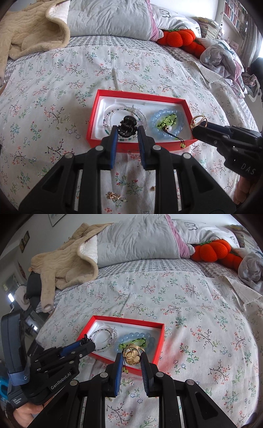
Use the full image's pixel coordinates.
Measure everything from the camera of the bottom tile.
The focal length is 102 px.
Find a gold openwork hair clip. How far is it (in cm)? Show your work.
Pixel: (132, 356)
Edge pixels: (127, 363), (136, 345)
Apparent size = √((136 - 127)² + (363 - 345)²) = 20 px
Actual size ≈ 2.6 cm
Distance = focal length · actual size / apparent size = 102 · 2.6 / 20 = 13.3 cm
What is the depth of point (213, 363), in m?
0.15
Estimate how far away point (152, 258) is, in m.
0.54
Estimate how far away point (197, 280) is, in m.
0.29
